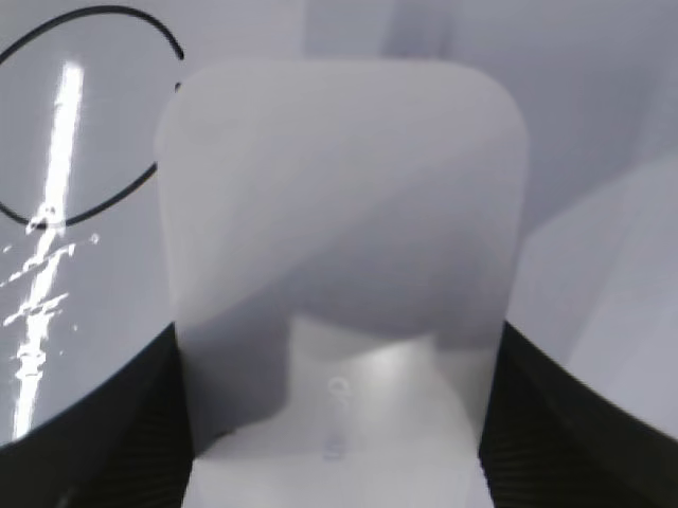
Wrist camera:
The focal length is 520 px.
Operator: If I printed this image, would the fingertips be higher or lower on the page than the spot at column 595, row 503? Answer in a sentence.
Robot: In the image, the fingertips appear higher than the spot at column 595, row 503.
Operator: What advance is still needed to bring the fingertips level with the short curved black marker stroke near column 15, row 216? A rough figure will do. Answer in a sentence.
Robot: The remaining forward travel before the fingers are even with the short curved black marker stroke near column 15, row 216 is 7 centimeters.
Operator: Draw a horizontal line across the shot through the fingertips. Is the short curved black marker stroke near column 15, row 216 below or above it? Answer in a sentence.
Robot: The short curved black marker stroke near column 15, row 216 appears above the fingertips in the shot.
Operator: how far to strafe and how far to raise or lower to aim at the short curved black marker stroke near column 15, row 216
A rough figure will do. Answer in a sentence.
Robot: Depth aside, aligning with the short curved black marker stroke near column 15, row 216 needs a move of 11 centimeters to the left and 1 centimeter up.
